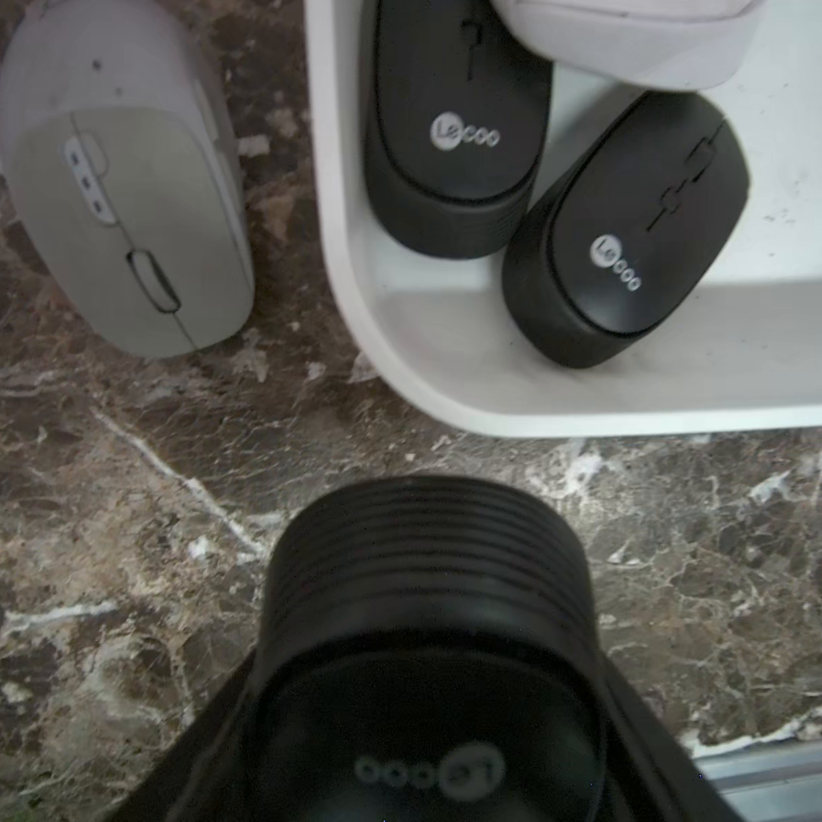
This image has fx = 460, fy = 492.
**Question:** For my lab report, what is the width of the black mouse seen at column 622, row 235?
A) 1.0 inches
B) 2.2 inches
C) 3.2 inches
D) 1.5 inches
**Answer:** B

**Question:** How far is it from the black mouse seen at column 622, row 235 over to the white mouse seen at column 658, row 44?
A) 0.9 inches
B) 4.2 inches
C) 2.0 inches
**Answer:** C

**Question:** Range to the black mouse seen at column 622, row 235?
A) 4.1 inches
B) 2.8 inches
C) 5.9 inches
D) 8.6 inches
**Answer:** C

